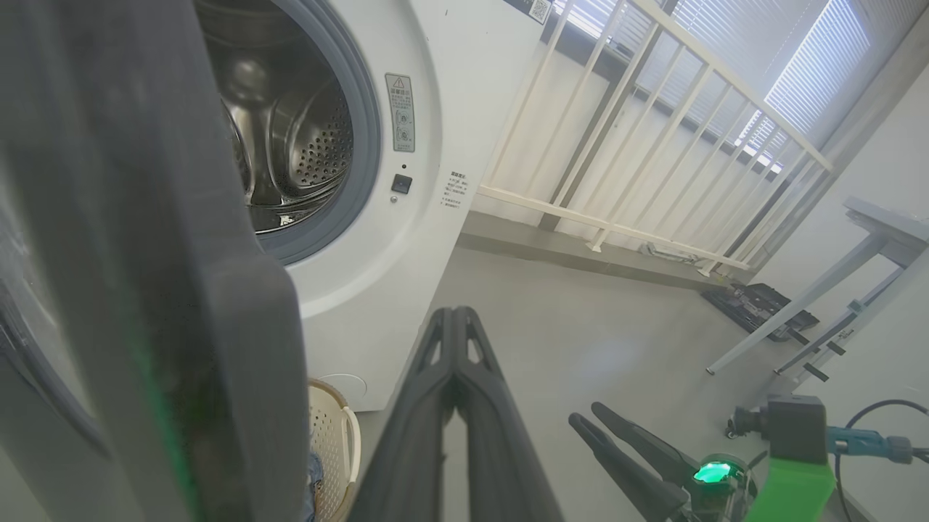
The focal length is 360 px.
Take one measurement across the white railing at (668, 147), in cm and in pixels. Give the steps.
Real span ≈ 75.6 cm
Edges: (626, 236), (713, 56)
Span in the image = √((713 − 626)² + (236 − 56)²) = 200 px
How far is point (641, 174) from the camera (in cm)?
147.9
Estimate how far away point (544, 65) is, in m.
1.227
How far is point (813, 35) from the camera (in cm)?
148.4
